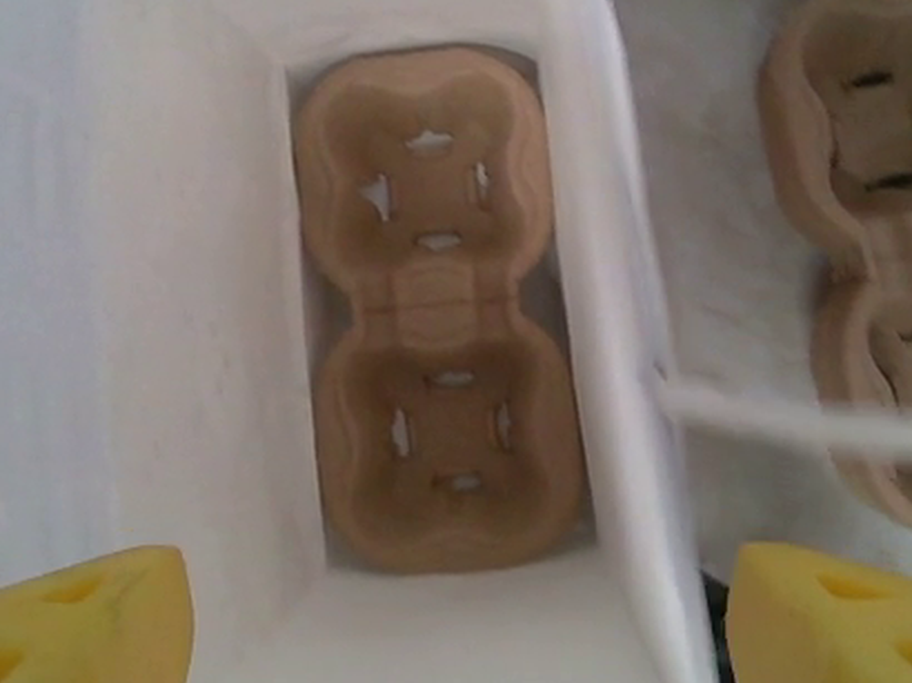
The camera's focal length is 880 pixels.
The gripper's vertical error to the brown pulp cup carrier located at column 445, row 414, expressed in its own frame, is 16 cm down.
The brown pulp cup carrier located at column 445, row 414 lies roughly 30 cm from the fingertips.
